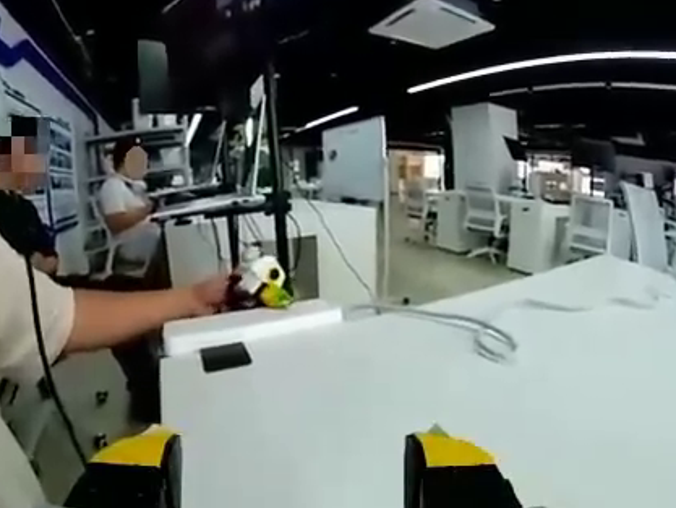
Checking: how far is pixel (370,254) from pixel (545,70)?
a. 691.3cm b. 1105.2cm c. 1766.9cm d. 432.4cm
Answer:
d
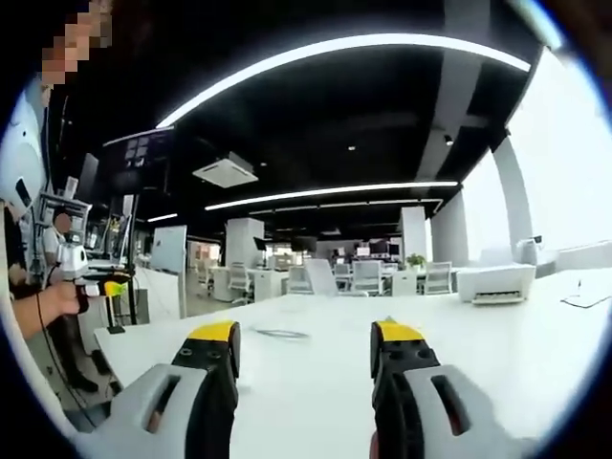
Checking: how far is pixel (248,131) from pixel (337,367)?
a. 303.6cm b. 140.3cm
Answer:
a
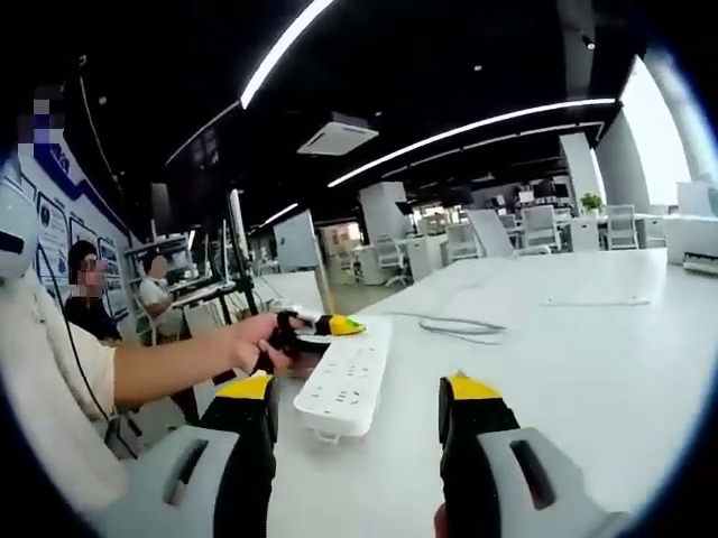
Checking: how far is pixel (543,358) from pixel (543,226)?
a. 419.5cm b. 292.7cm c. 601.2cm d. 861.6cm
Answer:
b
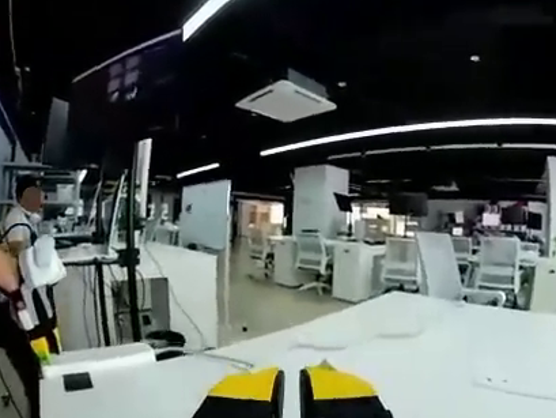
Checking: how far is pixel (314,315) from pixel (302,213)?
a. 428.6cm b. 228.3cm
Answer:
b
